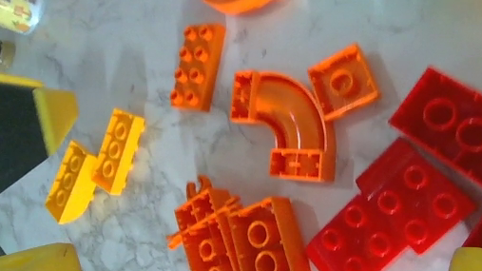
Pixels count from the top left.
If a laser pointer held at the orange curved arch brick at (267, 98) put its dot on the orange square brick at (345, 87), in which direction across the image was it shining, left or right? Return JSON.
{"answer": "right"}

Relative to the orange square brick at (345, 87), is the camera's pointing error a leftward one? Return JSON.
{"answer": "yes"}

